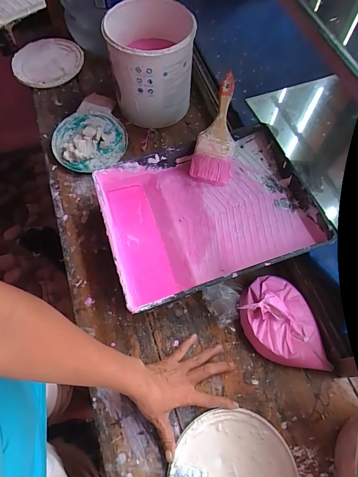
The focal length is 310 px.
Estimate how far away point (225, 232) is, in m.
0.531
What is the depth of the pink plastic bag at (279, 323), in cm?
50.2
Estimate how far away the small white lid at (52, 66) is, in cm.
80.6
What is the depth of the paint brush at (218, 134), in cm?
58.5
